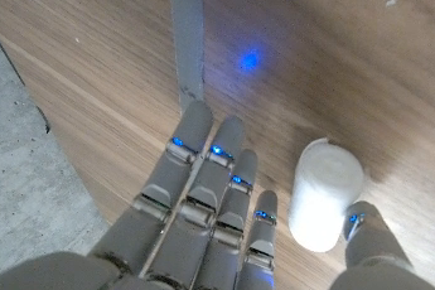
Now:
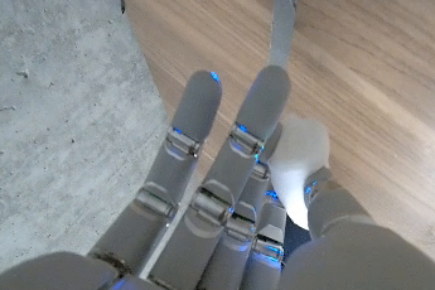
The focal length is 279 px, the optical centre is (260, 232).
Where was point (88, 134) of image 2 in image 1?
[4, 242]
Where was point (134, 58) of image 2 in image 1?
[60, 166]
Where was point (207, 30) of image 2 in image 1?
[130, 158]
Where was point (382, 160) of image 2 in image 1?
[297, 269]
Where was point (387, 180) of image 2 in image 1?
[305, 284]
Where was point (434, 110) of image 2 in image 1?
hidden
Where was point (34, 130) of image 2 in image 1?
out of view
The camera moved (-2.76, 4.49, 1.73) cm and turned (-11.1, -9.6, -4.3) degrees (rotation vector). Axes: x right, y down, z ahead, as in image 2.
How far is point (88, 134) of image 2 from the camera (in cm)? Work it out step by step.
In image 1: (4, 242)
Lens distortion: small, but non-square pixels can throw off triangulation
Depth by eye ~ 41.8 cm
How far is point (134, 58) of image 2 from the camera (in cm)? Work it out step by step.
In image 1: (60, 166)
Lens distortion: small, but non-square pixels can throw off triangulation
Depth by eye ~ 40.3 cm
